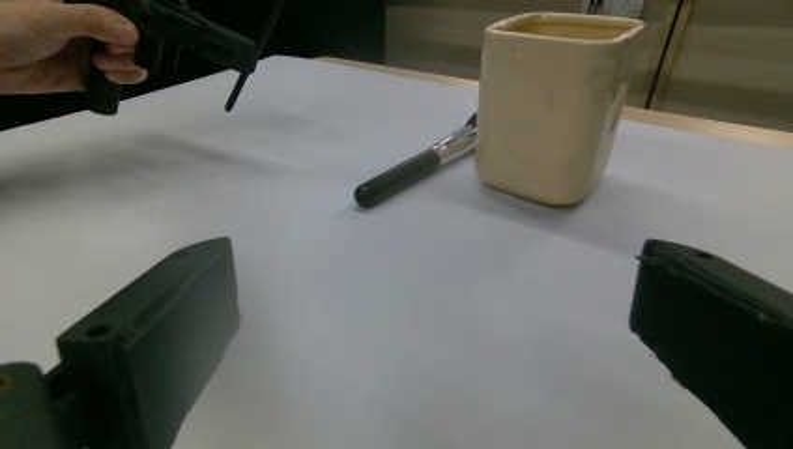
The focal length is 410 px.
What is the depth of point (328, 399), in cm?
17.4
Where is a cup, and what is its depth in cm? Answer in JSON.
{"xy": [558, 57], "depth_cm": 22.4}
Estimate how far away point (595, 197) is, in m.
0.289
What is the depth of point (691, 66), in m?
1.229
